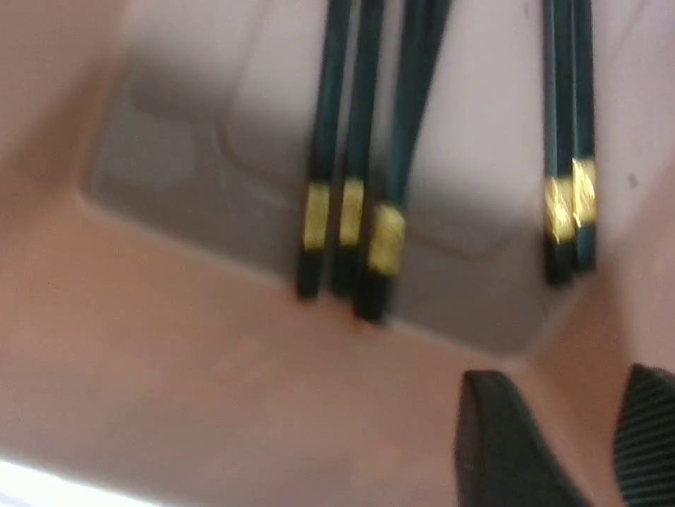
Input: How much distance separates the camera from the surface at (261, 222)?
A: 13.7 inches
B: 7.9 inches
Output: B
Input: Depth reading at the surface at (208, 54)?
A: 12.4 inches
B: 36.7 inches
C: 21.3 inches
D: 7.2 inches
Output: D
Input: The surface at (3, 467) and the surface at (223, 327): which is further from the camera?
A: the surface at (223, 327)
B: the surface at (3, 467)
Output: A
Input: So which is further, the surface at (456, 215) or the surface at (363, 454)?
A: the surface at (363, 454)
B: the surface at (456, 215)
Output: B
Input: Depth to the surface at (201, 302), please.
A: 16.0 inches
B: 7.3 inches
Output: B
Input: Give me the direct distance from the surface at (223, 327) to the surface at (456, 215).
A: 6.1 inches
B: 3.3 inches
C: 11.5 inches
Output: B
Input: Find the real distance, not the image one, between the surface at (261, 222) and the surface at (3, 467).
A: 2.0 inches
B: 1.0 inches
C: 4.1 inches
Output: C
